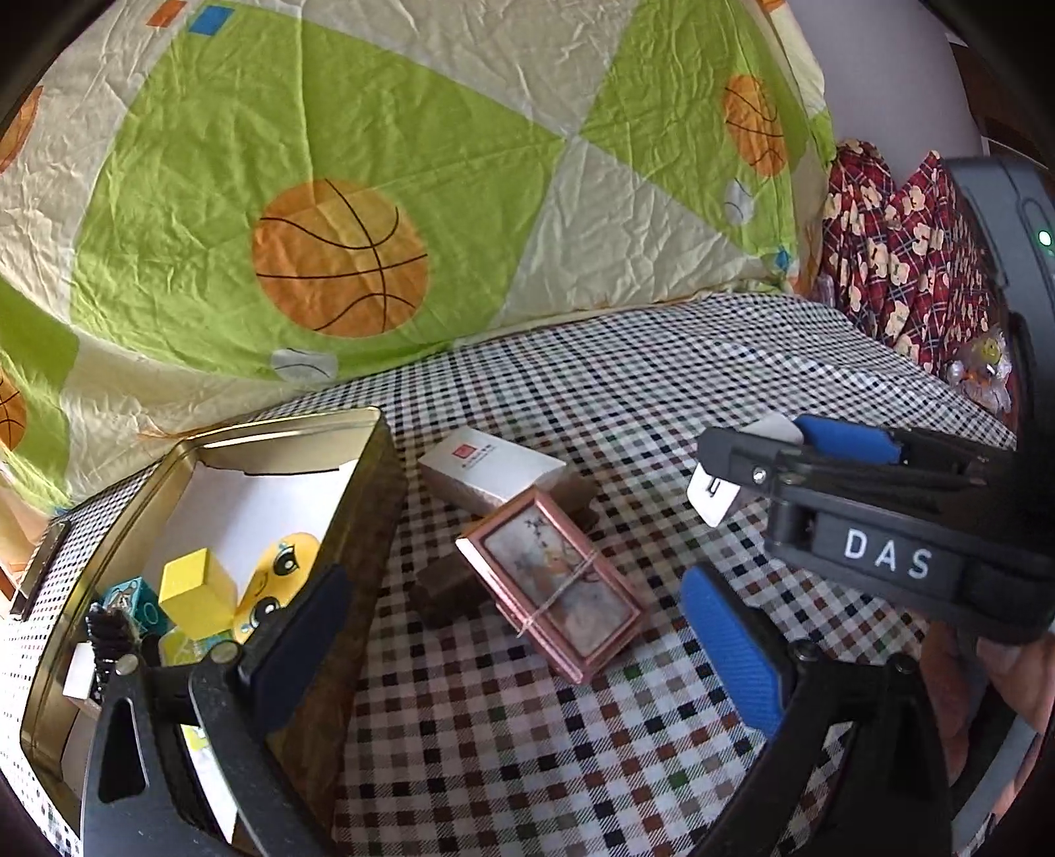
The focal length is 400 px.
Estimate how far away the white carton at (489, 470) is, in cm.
22.8
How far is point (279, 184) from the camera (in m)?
0.238
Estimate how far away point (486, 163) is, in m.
0.296
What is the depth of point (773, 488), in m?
0.077
